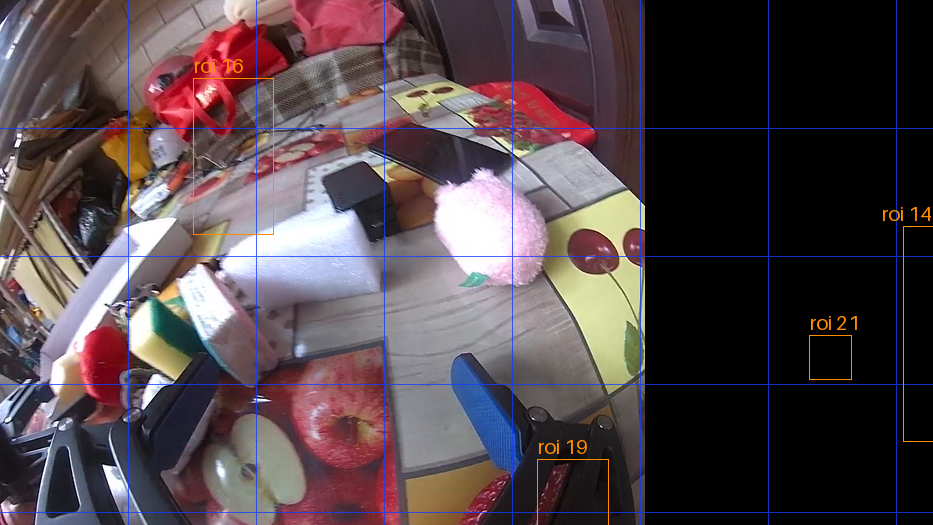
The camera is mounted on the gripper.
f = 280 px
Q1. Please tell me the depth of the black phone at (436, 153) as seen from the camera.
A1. Roughly 9 inches.

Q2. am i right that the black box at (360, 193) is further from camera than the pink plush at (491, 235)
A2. Yes

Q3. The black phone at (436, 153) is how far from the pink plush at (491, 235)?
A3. Approximately 6 inches.

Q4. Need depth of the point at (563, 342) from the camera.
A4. Roughly 4 inches.

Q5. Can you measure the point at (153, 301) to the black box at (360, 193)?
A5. approx 6 inches

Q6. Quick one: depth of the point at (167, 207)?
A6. 21 inches from the camera.

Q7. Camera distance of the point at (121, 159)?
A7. The camera is 31 inches from the point at (121, 159).

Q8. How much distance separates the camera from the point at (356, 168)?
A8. Depth: 9 inches.

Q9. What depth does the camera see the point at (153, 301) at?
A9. The point at (153, 301) sits about 6 inches away.

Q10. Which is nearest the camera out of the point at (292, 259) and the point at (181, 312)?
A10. The point at (292, 259), it seems.

